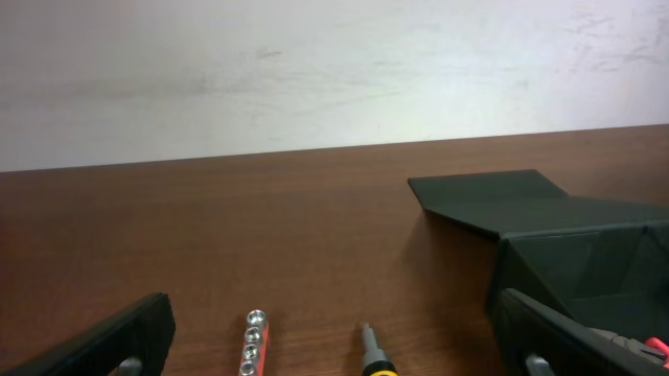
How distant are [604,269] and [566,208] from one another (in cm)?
8.7

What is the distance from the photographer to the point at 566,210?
354 millimetres

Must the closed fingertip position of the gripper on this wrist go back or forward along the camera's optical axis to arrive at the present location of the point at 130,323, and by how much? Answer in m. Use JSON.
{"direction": "back", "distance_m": 0.020}

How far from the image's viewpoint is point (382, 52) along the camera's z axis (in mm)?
571

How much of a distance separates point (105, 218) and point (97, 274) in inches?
4.61

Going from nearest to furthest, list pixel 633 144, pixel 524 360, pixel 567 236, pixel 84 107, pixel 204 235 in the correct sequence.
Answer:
1. pixel 524 360
2. pixel 567 236
3. pixel 204 235
4. pixel 84 107
5. pixel 633 144

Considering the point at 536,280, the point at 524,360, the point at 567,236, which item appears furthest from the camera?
the point at 567,236

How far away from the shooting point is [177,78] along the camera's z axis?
0.551 meters

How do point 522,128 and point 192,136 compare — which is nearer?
point 192,136

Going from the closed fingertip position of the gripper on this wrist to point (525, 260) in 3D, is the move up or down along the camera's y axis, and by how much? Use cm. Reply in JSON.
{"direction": "down", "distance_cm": 2.0}

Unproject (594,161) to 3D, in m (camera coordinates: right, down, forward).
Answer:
(0.434, -0.047, 0.563)

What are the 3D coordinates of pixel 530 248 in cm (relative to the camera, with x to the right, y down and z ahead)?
(15.7, 4.7, 27.1)

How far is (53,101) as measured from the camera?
1.772 feet

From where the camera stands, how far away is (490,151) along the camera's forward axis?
0.603m

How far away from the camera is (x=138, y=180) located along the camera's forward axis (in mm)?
541

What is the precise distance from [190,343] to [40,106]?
0.510 m

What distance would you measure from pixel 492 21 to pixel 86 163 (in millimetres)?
742

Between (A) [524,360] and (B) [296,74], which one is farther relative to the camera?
(B) [296,74]

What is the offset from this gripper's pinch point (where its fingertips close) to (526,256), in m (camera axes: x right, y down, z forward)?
(0.154, 0.020, 0.176)

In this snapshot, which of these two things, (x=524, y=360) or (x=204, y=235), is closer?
(x=524, y=360)

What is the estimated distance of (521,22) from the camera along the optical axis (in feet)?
1.867

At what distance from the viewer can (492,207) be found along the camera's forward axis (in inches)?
16.98

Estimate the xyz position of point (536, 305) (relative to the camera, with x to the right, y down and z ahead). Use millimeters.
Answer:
(47, 27, 79)

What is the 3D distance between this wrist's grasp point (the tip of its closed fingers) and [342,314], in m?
0.223

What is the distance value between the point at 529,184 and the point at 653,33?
1.333 ft

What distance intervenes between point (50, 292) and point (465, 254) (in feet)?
1.407

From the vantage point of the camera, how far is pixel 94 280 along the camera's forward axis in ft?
1.140
